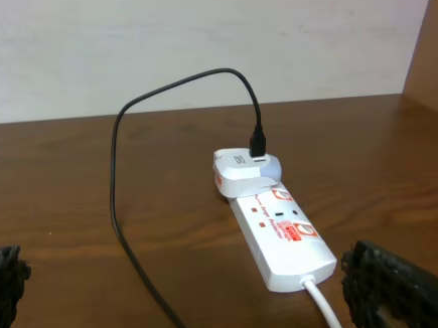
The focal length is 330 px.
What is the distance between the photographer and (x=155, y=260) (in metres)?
0.31

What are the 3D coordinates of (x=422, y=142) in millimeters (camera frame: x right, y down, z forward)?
(303, -33, 531)

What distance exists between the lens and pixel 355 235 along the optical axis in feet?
1.15

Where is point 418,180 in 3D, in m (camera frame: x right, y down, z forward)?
(0.247, 0.020, 0.442)

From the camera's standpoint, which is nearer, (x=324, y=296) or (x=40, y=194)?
(x=324, y=296)

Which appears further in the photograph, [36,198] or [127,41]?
[127,41]

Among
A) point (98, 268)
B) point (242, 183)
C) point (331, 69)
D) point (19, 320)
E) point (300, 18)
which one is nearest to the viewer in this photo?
point (19, 320)

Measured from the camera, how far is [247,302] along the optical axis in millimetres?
275

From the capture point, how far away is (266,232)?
0.31 meters

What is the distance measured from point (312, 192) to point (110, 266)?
248 mm

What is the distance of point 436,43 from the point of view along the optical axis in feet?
2.07

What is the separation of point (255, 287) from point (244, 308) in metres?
0.02

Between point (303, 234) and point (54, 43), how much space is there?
47.4cm

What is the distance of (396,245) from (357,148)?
0.19 metres

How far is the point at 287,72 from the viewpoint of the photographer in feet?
2.10

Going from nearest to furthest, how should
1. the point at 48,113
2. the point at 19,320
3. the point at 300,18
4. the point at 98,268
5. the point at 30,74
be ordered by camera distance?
the point at 19,320
the point at 98,268
the point at 30,74
the point at 48,113
the point at 300,18

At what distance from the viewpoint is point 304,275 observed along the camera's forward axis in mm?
282

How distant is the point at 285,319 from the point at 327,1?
1.760ft

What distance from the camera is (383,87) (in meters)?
0.71

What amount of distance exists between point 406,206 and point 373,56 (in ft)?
1.26

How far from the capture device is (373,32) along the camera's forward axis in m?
0.64

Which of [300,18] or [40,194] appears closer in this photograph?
[40,194]

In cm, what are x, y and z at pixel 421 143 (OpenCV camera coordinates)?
(30.0, -3.2, 52.8)
